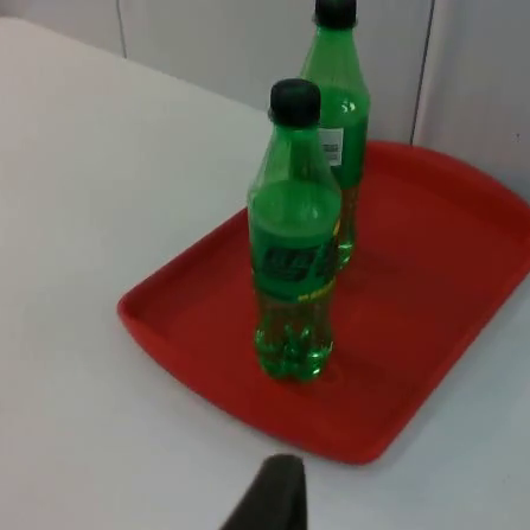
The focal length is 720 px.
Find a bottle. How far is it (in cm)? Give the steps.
Location: (294, 196)
Edge pixels: (249, 230), (337, 230)
Size in pixels = 337 - 249 = 88 px
True size ≈ 5.7 cm
Depth = focal length * true size / size in pixels = 720 * 5.7 / 88 = 46.6 cm
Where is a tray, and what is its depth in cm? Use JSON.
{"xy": [449, 242], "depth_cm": 68.9}
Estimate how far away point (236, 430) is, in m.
0.530
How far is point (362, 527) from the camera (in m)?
0.484
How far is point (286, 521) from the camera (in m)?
0.089
